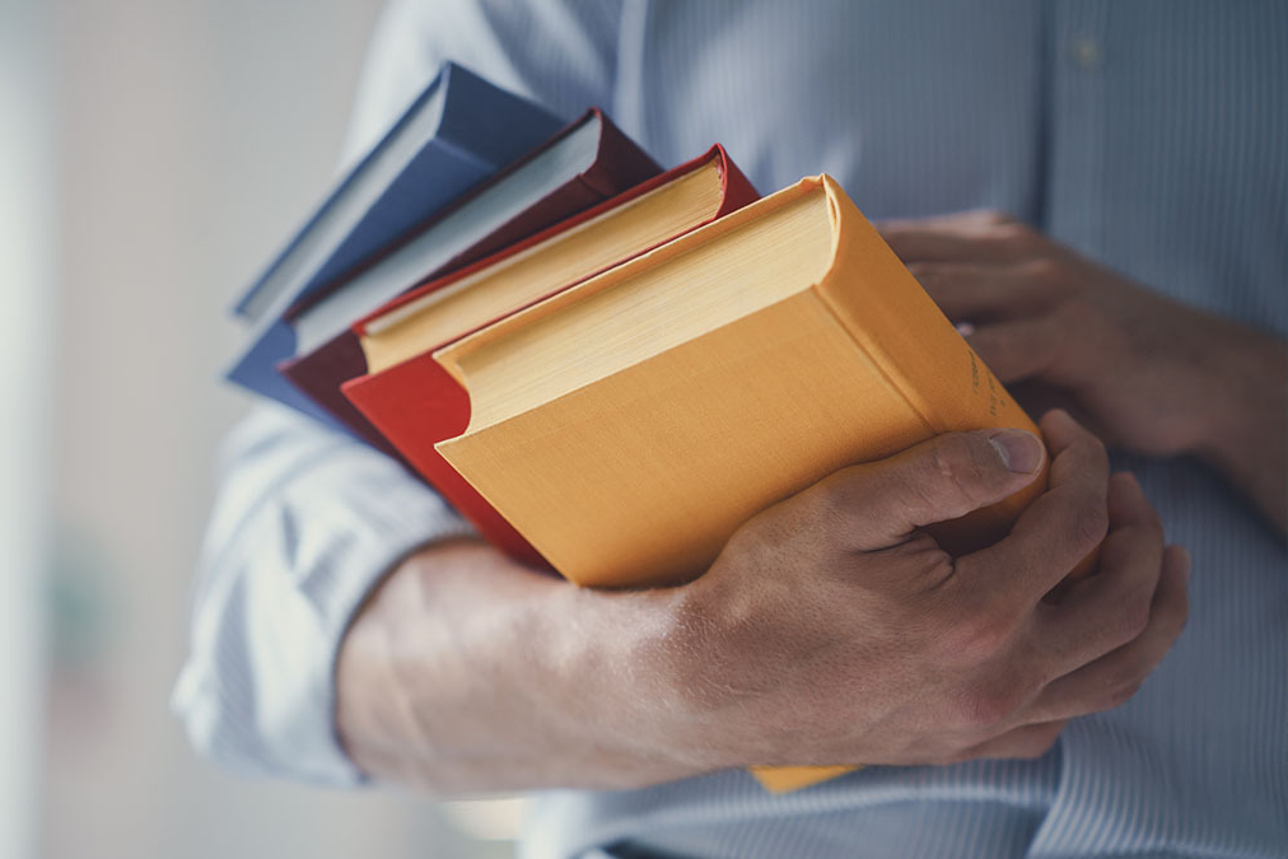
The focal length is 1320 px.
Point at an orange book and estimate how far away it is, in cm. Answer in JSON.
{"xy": [714, 396], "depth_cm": 32.5}
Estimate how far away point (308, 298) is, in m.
0.469
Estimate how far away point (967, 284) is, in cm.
43.0
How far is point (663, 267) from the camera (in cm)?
33.0
